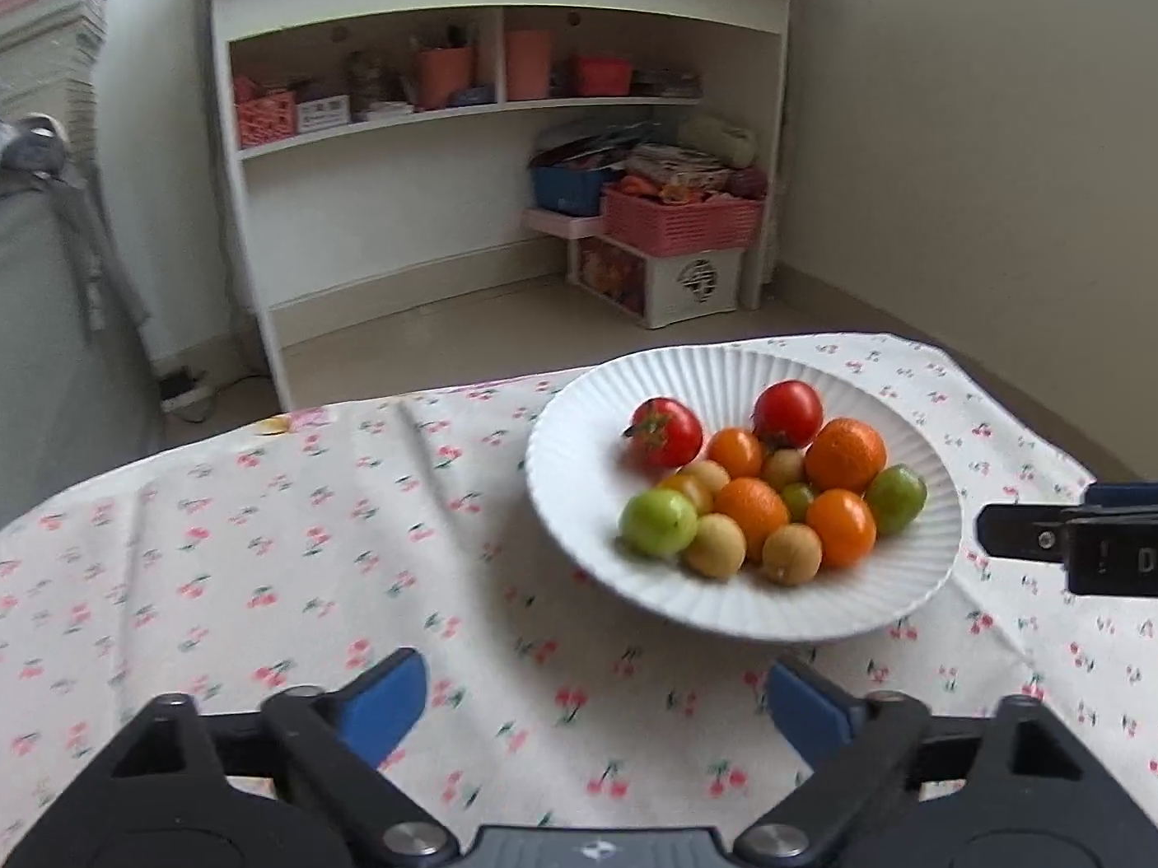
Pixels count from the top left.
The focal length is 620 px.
In reality, the red tomato at pixel <664, 430> is 0.037 meters wide.
Relative to the camera, the small round brown fruit at pixel <791, 553> sits at a depth of 0.242 meters.
